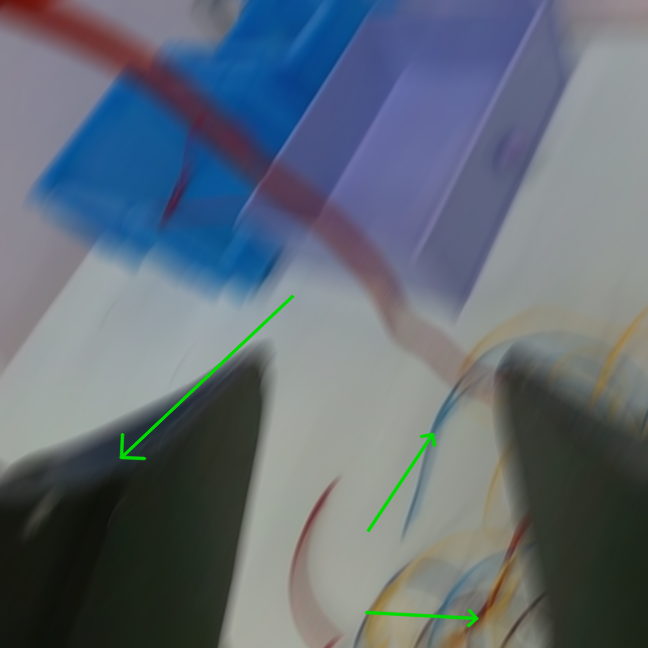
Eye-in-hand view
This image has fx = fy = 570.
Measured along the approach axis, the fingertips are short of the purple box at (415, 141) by 12.9 inches.
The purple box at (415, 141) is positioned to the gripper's right.
